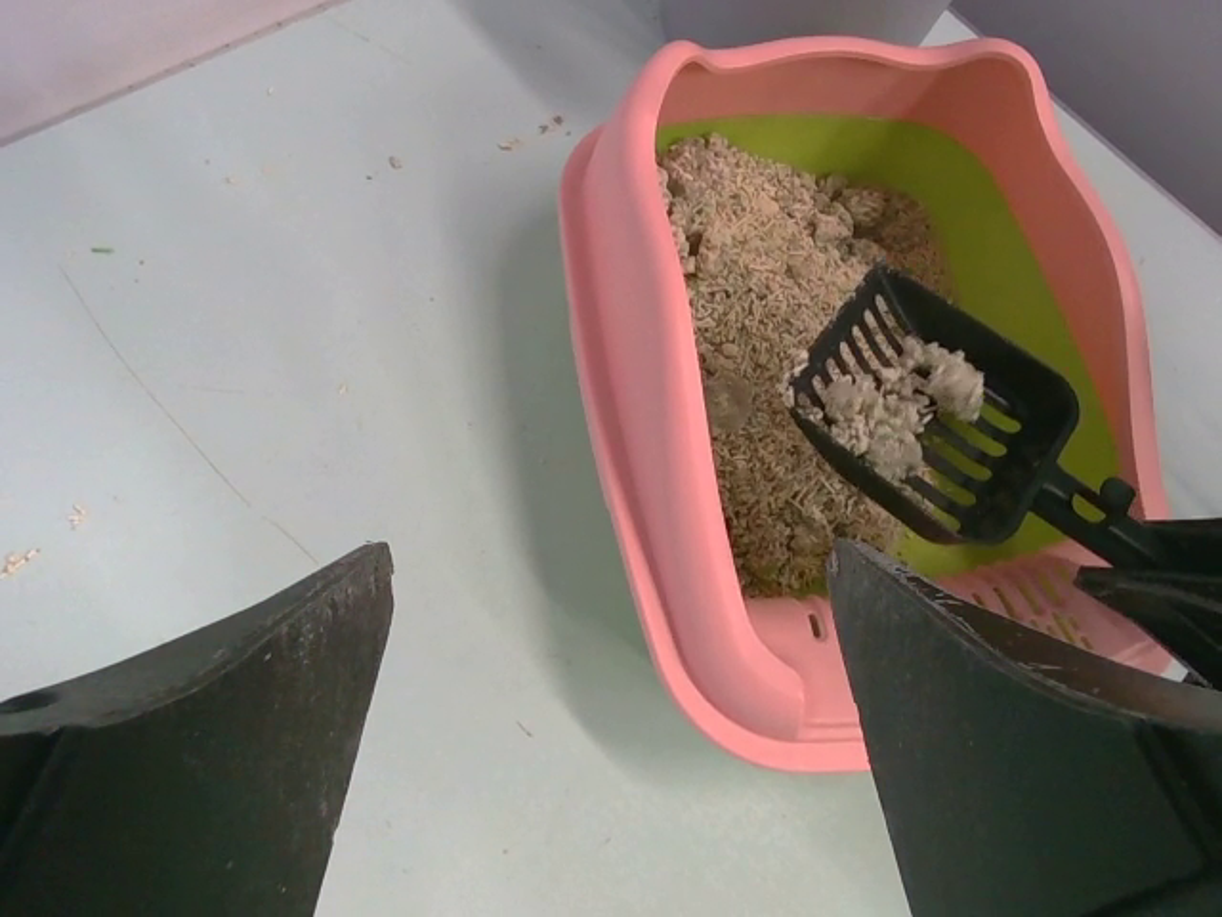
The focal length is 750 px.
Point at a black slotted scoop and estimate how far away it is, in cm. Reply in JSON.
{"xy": [995, 467], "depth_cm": 33.0}
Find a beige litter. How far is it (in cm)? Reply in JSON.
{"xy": [778, 243], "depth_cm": 44.6}
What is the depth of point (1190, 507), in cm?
48.5
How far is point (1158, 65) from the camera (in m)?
0.591
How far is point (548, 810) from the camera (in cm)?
36.5
